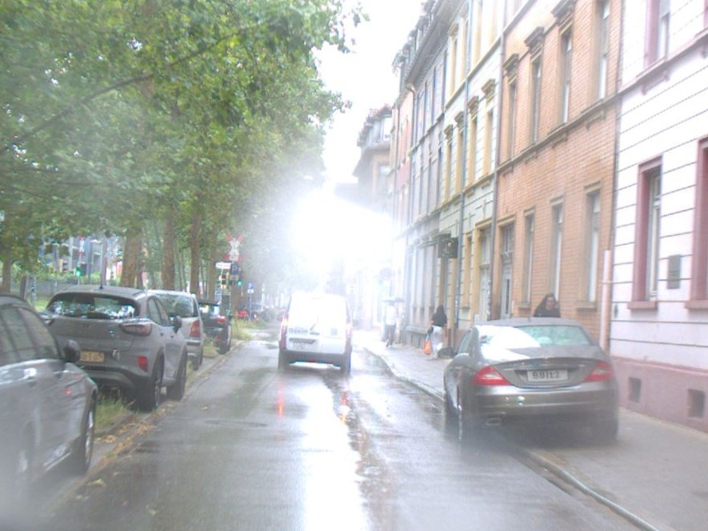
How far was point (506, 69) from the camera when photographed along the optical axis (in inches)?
1257

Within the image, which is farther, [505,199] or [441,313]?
[441,313]

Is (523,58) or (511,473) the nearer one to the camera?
(511,473)

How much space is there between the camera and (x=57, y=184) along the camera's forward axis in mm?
14231

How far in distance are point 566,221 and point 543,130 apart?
127 inches

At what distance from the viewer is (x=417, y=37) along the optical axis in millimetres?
58434

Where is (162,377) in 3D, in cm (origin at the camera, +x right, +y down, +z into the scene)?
(-249, 137, 1664)

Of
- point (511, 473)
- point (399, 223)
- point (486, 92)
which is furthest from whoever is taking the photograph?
point (399, 223)

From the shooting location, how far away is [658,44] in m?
19.3

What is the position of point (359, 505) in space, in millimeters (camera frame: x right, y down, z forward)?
(41, 1729, 9707)

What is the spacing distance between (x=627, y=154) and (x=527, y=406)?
721cm

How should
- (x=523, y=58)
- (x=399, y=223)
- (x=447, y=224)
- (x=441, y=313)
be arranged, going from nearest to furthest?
(x=523, y=58) → (x=441, y=313) → (x=447, y=224) → (x=399, y=223)

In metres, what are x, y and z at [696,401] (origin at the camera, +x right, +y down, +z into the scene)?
(4.27, 1.61, 16.14)

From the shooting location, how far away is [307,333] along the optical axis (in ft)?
98.7

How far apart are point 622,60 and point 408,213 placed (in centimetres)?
3585

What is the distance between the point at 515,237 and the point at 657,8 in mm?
10892

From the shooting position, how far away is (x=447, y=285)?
43822 millimetres

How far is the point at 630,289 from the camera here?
19.6 metres

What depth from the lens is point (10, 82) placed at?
538 inches

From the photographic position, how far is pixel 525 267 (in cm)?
2873

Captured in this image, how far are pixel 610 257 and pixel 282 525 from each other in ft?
41.4

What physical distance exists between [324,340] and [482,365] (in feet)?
51.7

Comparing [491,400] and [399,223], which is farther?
[399,223]
